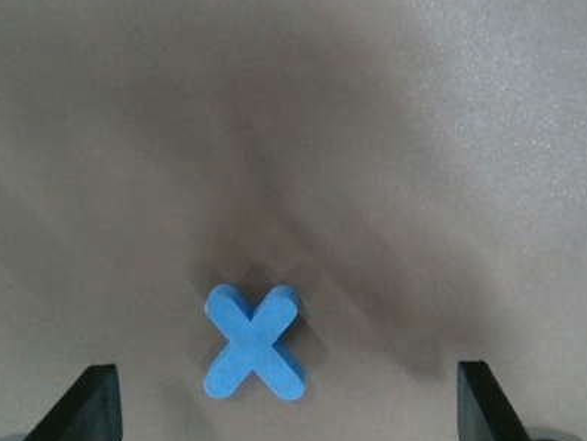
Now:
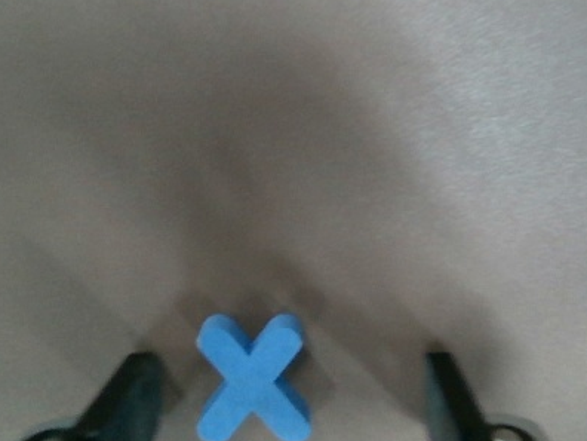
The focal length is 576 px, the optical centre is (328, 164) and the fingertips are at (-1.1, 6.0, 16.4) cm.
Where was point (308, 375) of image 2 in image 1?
[304, 340]
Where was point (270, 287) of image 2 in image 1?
[272, 259]
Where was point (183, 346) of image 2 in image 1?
[192, 311]
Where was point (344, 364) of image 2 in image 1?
[339, 330]
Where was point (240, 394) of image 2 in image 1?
[242, 355]
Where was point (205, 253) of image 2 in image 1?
[213, 229]
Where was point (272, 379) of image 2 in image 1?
[270, 342]
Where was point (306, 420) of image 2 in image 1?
[301, 380]
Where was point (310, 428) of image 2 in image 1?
[305, 387]
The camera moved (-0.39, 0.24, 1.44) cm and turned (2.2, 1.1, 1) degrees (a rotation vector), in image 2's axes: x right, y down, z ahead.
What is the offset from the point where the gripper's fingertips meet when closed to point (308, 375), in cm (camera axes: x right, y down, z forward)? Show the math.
In image 1: (304, 340)
Lens distortion: small
Without the rotation = (304, 340) rotated by (-2.2, -1.1, -1) degrees = (296, 365)
Shift in x = 296 - 308 = -12 px
Pixels from centre = 296 - 328 = -32 px
Depth = (focal length * move right - pixels from centre * move ahead) / shift = (576 * (-0.39) - (-32) * 1.44) / (-12) = (-224.64 - (-46.08)) / (-12) = -178.56 / (-12) = 14.9 cm
Right of the camera = (x - centre x) * depth / focal length = (308 - 328) * 14.9 / 576 = -0.5 cm
Down from the camera = (y - centre y) * depth / focal length = (375 - 164) * 14.9 / 576 = 5.5 cm
Offset = (right, down, depth) - fingertips = (-0.5, 5.5, 14.9) - (-1.1, 6.0, 16.4) = (0.6, -0.5, -1.5) cm
Would the fingertips close on that exact spot? yes
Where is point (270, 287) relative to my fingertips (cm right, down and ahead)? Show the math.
In image 1: (272, 259)
Lens distortion: small
Without the rotation = (272, 259) rotated by (-2.2, -1.1, -1) degrees = (262, 283)
Shift in x = 262 - 270 = -8 px, too small to triangulate
Estimated depth ≈ 14.7 cm
Right of the camera = (x - centre x) * depth / focal length = (270 - 328) * 14.7 / 576 = -1.5 cm
Down from the camera = (y - centre y) * depth / focal length = (287 - 164) * 14.7 / 576 = 3.1 cm
Offset = (right, down, depth) - fingertips = (-1.5, 3.1, 14.7) - (-1.1, 6.0, 16.4) = (-0.4, -2.9, -1.7) cm
Would the fingertips close on that exact spot? no
